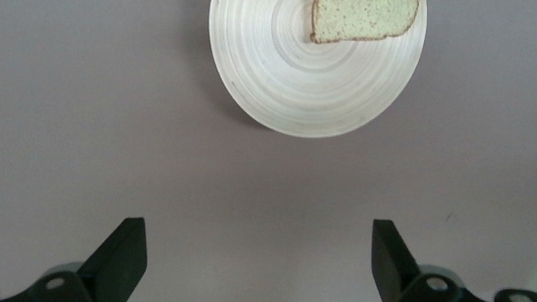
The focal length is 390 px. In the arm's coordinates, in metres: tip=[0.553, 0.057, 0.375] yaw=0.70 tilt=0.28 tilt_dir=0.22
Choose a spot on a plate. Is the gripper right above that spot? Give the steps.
Plate: pixel (269, 53)
Spot straight below the gripper: (205, 85)
Gap right in the image: about 0.088 m
Gap up in the image: about 0.041 m
Image right, in the arm's axes = (cos(yaw), sin(yaw)) = (cos(0.70), sin(0.70)) = (0.765, 0.644)
Image up, in the arm's axes = (-sin(yaw), cos(yaw)) = (-0.644, 0.765)
Move = gap right * image right + gap up * image up = 0.088 * (0.765, 0.644) + 0.041 * (-0.644, 0.765) = (0.041, 0.088) m
New position = tip + move = (0.553, 0.057) + (0.041, 0.088) = (0.594, 0.145) m
Length of the move = sqrt(0.041^2 + 0.088^2) = 0.097 m
Lined up (within 0.02 m)? 0.097 >= 0.02, so no
